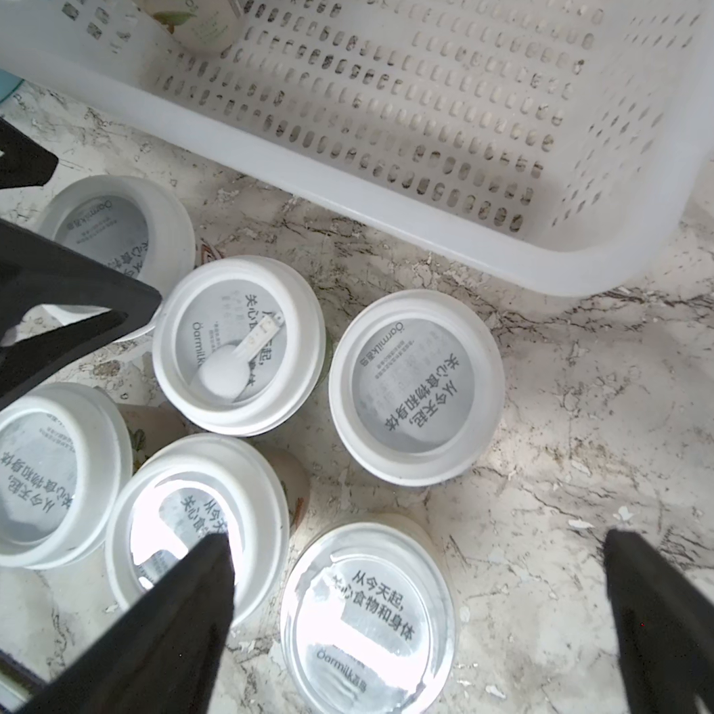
**Estimate the straight-line distance from the gripper tips to the white spoon.
Options: 5.5 cm | 26.5 cm | 12.1 cm**
12.1 cm

**Exercise: find the lateral displacement from the fingertips to the flat grey-lidded cup.**
1.7 cm to the left

**What's the depth to the flat grey-lidded cup?
Options: 10.7 cm | 17.9 cm**
17.9 cm

**In the robot's wrist image, does the tool tip move up or down to aim at the flat grey-lidded cup?
Options: up | down**
down

